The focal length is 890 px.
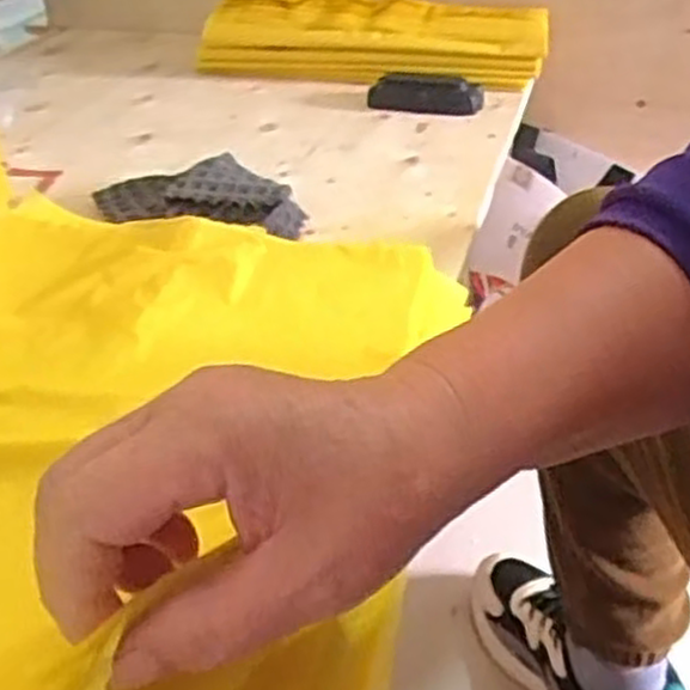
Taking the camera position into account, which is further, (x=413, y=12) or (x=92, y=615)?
(x=413, y=12)

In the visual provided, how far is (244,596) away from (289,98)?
0.743 m

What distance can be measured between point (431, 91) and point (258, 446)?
26.32 inches

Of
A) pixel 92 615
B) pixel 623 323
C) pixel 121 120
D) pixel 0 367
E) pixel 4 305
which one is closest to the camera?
pixel 92 615

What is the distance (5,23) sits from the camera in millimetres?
1207

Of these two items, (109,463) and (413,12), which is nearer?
(109,463)

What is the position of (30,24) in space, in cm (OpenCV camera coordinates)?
(-43.6, -45.0, 124.7)

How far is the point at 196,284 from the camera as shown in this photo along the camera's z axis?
500 mm

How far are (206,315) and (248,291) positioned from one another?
29mm

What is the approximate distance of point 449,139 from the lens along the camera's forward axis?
786 millimetres

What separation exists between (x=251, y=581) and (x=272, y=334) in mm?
250

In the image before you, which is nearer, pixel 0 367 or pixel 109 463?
pixel 109 463

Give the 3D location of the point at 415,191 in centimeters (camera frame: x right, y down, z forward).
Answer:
(5.6, -12.2, 69.0)

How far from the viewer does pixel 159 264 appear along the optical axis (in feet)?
1.681

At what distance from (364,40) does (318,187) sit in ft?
0.933

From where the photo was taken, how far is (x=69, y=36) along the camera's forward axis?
3.768 ft

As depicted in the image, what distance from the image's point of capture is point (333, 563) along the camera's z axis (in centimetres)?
23.3

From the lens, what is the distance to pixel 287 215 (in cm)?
64.2

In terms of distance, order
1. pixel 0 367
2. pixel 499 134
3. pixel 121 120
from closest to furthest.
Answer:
pixel 0 367
pixel 499 134
pixel 121 120

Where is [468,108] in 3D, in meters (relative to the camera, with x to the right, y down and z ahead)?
(0.119, -0.230, 0.830)

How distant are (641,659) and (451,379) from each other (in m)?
0.486

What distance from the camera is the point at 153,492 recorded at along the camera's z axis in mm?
221

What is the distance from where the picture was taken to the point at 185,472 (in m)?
0.222
